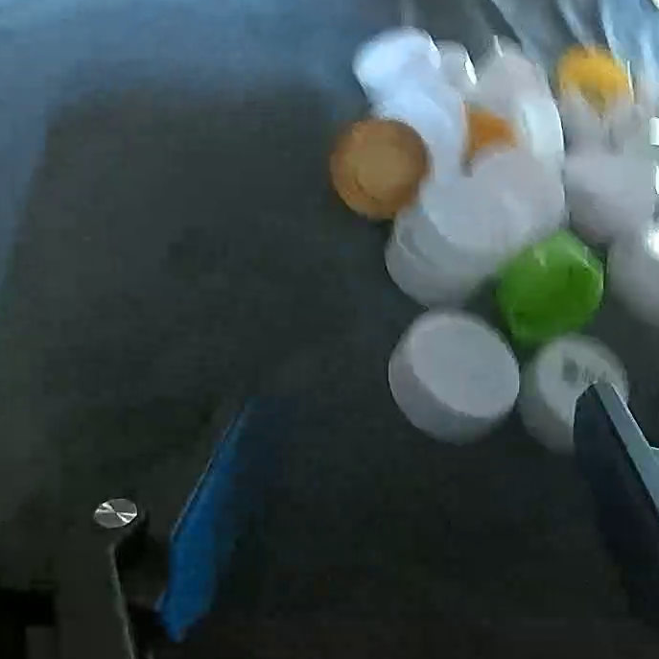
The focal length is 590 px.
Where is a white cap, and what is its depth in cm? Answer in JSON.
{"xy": [452, 388], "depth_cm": 13.4}
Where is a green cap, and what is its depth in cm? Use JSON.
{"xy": [548, 285], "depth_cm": 15.7}
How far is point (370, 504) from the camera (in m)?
0.12
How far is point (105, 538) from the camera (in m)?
0.07
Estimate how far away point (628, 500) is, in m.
0.09
